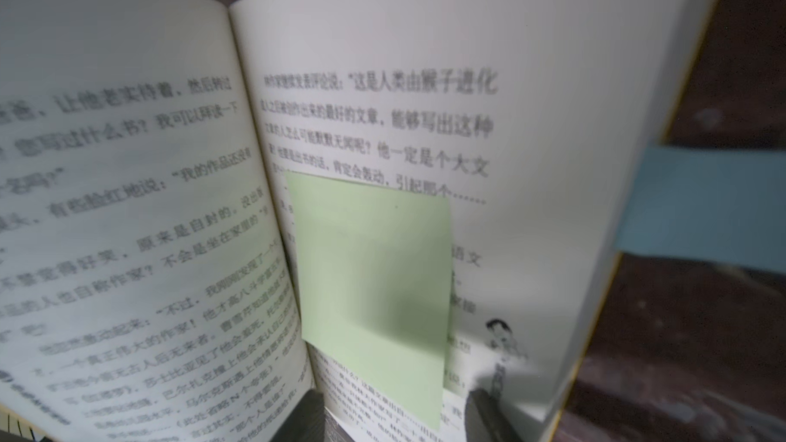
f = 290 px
Q: is the book on the gripper's right side
(yes/no)
A: yes
Q: is the pale blue sticky note on the gripper's right side
(yes/no)
A: yes
Q: is the printed page at (x=143, y=321) on the gripper's right side
(yes/no)
A: no
Q: In the image seen by the wrist camera, must the arm shift upward or downward to aim at the book?
A: up
